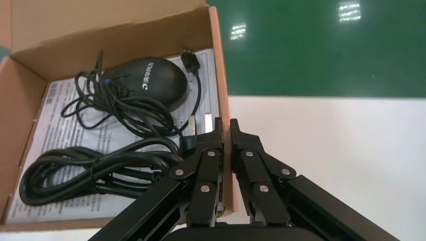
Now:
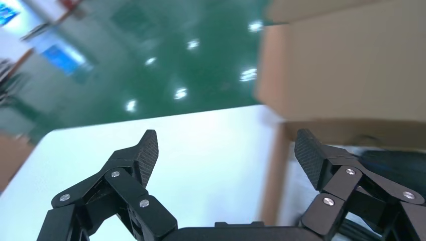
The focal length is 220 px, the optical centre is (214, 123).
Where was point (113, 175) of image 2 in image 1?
on the gripper
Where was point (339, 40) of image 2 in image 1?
out of view
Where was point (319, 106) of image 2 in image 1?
out of view
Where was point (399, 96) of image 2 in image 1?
out of view
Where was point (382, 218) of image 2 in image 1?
on the gripper
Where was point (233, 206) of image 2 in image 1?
out of view
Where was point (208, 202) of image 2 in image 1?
out of view
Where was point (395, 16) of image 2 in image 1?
out of view
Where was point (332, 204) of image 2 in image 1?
on the gripper
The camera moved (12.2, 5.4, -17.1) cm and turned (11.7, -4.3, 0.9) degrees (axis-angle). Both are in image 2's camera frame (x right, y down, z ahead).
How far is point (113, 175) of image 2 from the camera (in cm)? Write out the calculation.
In image 1: it moves with the camera, so can't triangulate
Depth by eye ~ 9.7 cm
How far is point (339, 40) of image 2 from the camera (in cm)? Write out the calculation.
In image 1: out of view, so can't triangulate
Depth by eye ~ 32.0 cm
